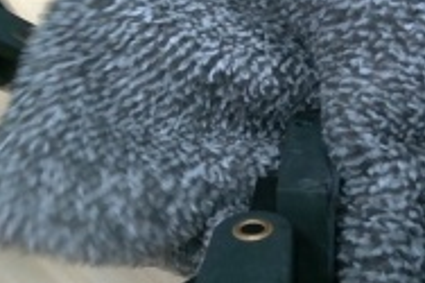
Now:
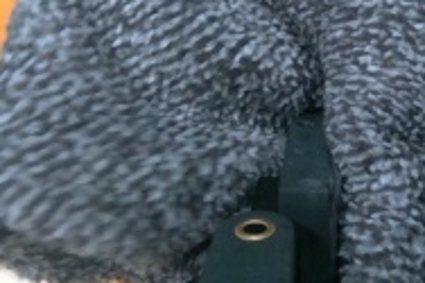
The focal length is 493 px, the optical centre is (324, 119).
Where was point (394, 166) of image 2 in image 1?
moved
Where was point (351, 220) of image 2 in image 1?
moved
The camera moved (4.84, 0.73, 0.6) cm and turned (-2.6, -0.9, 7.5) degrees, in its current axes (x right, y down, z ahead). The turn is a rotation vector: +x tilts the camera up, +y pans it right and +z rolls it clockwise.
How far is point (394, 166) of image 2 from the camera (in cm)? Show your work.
Same point in image 1: it moved, so can't triangulate
Depth by eye: about 8.2 cm
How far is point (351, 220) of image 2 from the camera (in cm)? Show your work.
Same point in image 1: it moved, so can't triangulate
Depth by eye: about 8.0 cm
